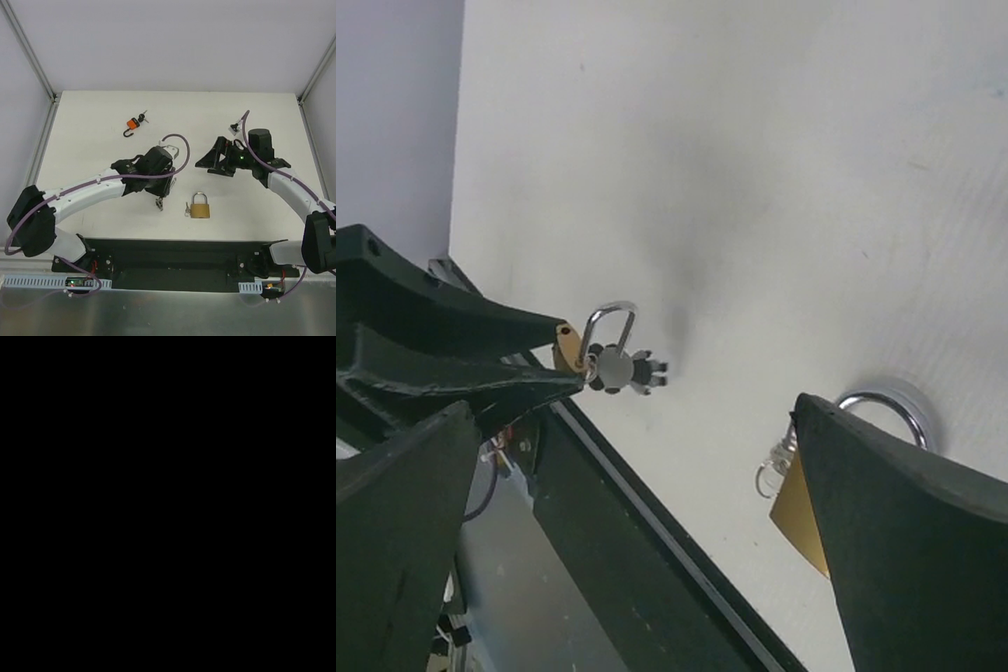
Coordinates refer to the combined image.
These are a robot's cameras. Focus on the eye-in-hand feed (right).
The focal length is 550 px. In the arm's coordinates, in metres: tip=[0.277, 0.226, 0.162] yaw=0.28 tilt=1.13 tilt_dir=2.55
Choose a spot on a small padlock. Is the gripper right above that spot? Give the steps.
Small padlock: pixel (567, 346)
Going straight down, the gripper lands at: (918, 358)
Offset right in the picture ≈ -0.136 m
Offset up in the picture ≈ 0.000 m
Picture right, in the arm's axes = (cos(yaw), sin(yaw)) = (cos(0.28), sin(0.28)) = (0.961, 0.276)
Picture up, in the arm's axes = (-sin(yaw), cos(yaw)) = (-0.276, 0.961)
Move = offset right × picture right + offset up × picture up = -0.136 × (0.961, 0.276) + 0.000 × (-0.276, 0.961) = (-0.131, -0.038) m
Target = tip + move = (0.277, 0.226) + (-0.131, -0.038) = (0.146, 0.188) m
Length of the move = √((-0.131)² + (-0.038)²) = 0.136 m
Lined up (within 0.02 m)? 0.136 ≥ 0.02, so no
